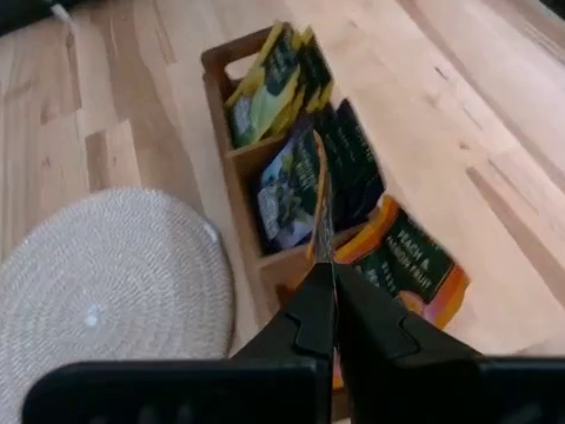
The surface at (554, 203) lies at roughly 22.8 centimetres from the camera.
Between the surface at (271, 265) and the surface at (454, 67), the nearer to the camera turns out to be the surface at (271, 265).
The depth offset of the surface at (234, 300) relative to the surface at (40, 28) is -20.8 centimetres.
